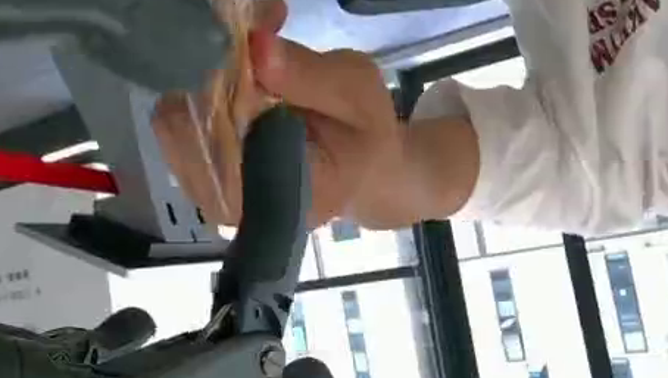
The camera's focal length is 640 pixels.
Operator: how far is the point at [418, 306] from the point at [314, 333] in real life
a) 0.30 m
b) 0.61 m
c) 0.43 m
Robot: b
Operator: i need the depth for the point at [320, 341]
a) 0.82 m
b) 3.60 m
c) 1.71 m
d) 0.39 m
Robot: b
Operator: Work out whether the point at [580, 306] or the point at [340, 256] is the more distant one.
a) the point at [340, 256]
b) the point at [580, 306]
Robot: a
Operator: Can you measure the point at [320, 341] to the point at [580, 306]?
a) 0.66 m
b) 1.32 m
Robot: b
Operator: What depth would a depth sensor at the camera report for the point at [309, 336]?
a) 3.63 m
b) 7.25 m
c) 14.48 m
Robot: a
Operator: What distance is the point at [418, 306] from the camera at?
a) 3.45 m
b) 6.25 m
Robot: a
Operator: Is the camera more than 7 m away from the point at [380, 315]?
a) Yes
b) No
Robot: b
